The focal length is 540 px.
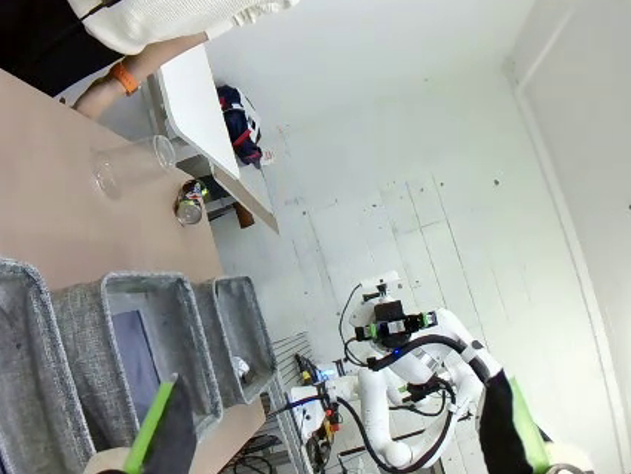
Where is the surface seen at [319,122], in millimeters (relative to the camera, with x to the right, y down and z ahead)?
(33, -813, 3775)

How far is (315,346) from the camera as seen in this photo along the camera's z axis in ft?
11.942

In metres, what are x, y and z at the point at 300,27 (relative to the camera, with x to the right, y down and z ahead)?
(-0.072, -1.058, 2.586)

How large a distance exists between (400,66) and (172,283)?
114.68 inches

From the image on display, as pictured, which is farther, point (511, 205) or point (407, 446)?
point (511, 205)

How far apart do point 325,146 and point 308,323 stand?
1.236 metres

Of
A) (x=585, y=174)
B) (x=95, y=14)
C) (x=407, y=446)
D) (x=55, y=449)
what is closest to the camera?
(x=55, y=449)

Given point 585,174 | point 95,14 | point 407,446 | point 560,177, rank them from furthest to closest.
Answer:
1. point 560,177
2. point 585,174
3. point 407,446
4. point 95,14

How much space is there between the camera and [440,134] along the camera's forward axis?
3681 millimetres

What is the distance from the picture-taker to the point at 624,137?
2.392 meters

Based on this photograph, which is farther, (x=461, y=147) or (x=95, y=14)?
(x=461, y=147)

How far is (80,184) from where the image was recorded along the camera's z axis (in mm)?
697

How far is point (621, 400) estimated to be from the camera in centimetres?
318.9

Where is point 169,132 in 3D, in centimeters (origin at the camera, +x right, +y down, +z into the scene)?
(-37.8, -27.2, 135.3)

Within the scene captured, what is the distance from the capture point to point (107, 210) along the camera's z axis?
0.759m

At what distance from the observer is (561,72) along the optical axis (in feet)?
9.265

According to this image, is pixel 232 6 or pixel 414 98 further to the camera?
pixel 414 98

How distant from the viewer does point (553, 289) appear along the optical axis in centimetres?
351.4

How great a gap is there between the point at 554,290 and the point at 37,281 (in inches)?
143.76

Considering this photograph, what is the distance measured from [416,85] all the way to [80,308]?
3.503m

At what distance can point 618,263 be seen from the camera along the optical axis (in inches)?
113.18

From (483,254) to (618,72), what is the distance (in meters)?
1.670

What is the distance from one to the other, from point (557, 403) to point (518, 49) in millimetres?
2464
